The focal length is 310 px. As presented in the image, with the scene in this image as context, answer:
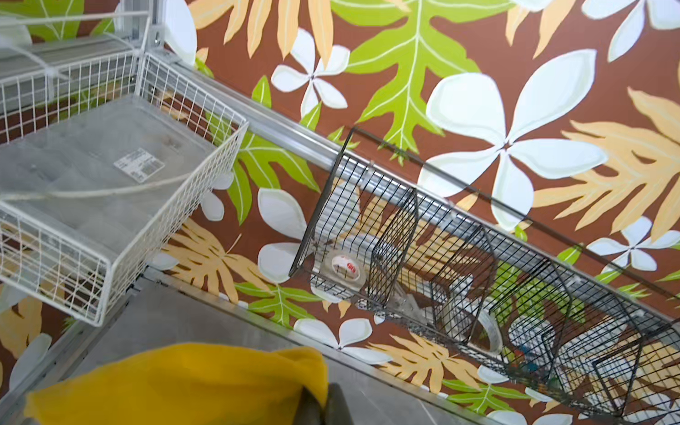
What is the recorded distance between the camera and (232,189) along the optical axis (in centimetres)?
50.7

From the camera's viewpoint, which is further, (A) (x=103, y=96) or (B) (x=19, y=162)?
(A) (x=103, y=96)

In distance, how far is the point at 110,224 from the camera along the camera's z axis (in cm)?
24.4

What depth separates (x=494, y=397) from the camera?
699 millimetres

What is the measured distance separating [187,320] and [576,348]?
0.730 metres

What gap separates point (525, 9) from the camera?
0.342 metres

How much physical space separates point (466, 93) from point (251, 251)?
42.4cm

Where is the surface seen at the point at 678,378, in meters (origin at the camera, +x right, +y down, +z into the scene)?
(0.616, 0.286, 0.588)

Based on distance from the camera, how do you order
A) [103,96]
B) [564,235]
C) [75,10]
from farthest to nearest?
1. [564,235]
2. [103,96]
3. [75,10]

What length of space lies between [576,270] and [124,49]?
0.675 meters

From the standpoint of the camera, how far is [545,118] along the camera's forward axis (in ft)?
1.289

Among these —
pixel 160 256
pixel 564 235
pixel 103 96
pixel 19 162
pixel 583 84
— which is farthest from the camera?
pixel 160 256

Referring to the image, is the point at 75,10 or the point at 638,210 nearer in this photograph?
the point at 75,10

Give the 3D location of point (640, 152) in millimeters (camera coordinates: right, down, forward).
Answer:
(360, -66, 398)

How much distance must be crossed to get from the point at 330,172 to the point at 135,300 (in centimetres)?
44.4

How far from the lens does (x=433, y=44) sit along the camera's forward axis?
368 mm

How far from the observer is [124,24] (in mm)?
363

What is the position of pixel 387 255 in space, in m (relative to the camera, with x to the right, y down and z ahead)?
(0.073, 0.065, 0.490)

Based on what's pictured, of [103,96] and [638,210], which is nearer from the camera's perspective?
[103,96]

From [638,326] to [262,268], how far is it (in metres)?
0.625

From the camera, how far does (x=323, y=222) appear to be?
51.5 cm

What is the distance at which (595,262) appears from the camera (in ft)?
1.585

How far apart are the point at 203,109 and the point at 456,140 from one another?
1.101ft
